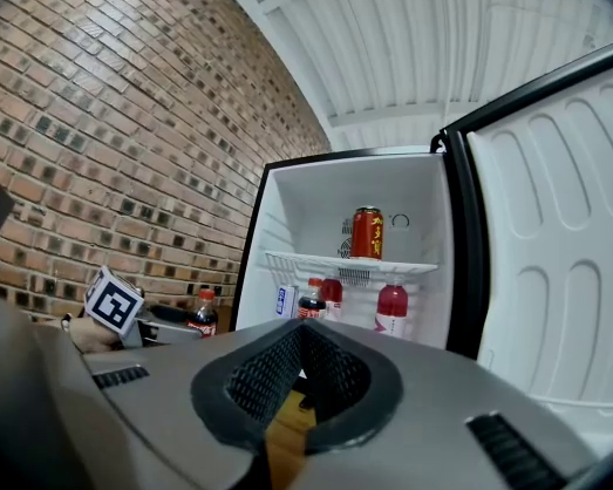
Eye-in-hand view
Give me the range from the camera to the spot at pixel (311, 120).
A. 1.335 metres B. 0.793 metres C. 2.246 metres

A

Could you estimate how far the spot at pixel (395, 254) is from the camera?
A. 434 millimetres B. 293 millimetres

A

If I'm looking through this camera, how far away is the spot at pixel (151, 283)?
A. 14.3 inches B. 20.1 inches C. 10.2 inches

B

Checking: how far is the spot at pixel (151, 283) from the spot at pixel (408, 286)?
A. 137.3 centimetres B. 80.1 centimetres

B

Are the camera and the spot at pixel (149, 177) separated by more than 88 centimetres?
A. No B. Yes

A

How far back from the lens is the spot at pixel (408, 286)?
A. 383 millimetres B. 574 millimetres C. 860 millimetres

A

